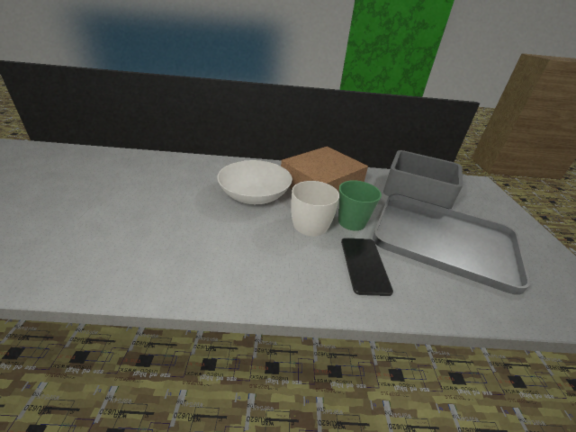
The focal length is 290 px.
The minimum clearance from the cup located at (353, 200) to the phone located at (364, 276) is 1.2 inches.
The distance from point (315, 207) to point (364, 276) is 6.1 inches.
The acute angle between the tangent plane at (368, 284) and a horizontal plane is 0 degrees.
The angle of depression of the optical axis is 36 degrees.
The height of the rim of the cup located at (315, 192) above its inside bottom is 2.9 inches.
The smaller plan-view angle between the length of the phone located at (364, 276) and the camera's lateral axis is 89 degrees.
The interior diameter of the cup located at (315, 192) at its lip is 3.7 inches.
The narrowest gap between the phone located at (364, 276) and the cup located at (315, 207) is 1.5 inches.
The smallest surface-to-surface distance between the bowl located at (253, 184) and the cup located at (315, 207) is 1.4 inches.
